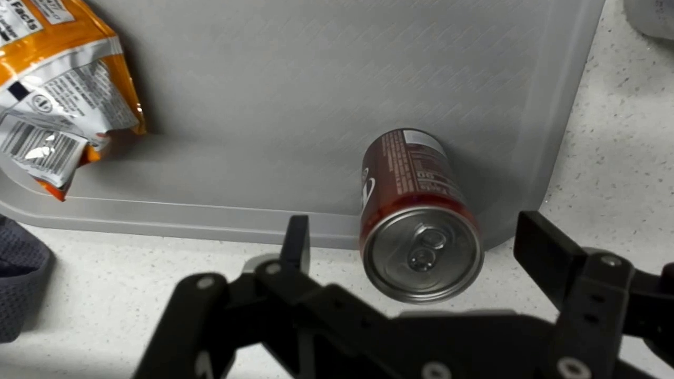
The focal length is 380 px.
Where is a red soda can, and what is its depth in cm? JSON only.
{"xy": [422, 216], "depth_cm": 16.6}
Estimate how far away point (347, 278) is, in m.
0.317
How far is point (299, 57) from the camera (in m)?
0.239
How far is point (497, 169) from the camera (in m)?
0.264
